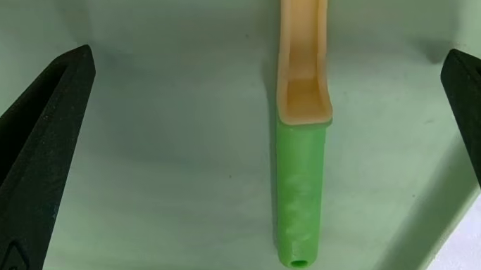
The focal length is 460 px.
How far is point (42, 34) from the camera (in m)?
0.12
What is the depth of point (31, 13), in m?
0.12
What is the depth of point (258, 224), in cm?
16.6
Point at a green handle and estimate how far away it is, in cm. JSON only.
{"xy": [299, 138], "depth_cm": 13.0}
